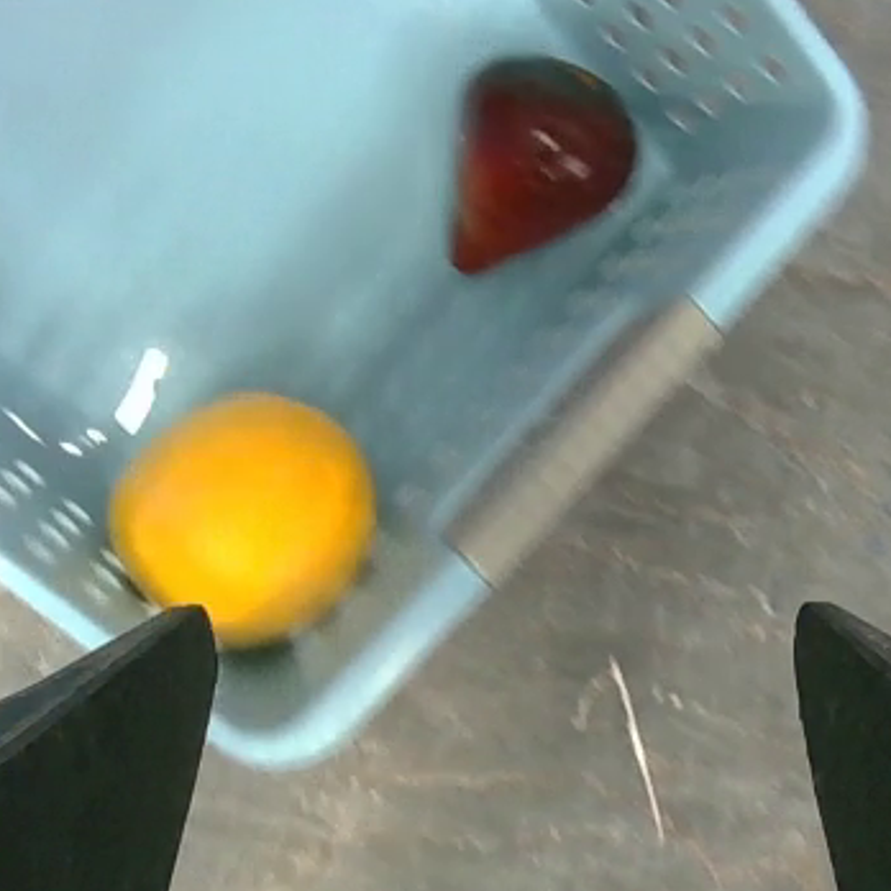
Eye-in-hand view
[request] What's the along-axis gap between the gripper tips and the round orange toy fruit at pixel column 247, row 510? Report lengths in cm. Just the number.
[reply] 6.2
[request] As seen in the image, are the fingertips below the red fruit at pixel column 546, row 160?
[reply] yes
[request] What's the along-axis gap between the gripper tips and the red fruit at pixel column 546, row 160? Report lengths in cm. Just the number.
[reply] 14.7
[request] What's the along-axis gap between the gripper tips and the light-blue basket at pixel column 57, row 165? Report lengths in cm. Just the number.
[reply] 15.4
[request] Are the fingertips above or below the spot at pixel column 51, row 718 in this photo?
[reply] above
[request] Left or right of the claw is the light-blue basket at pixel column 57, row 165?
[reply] left
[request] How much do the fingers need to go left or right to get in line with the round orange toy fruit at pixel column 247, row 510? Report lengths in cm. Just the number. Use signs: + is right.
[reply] -5.8
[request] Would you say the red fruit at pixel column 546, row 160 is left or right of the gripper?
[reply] right
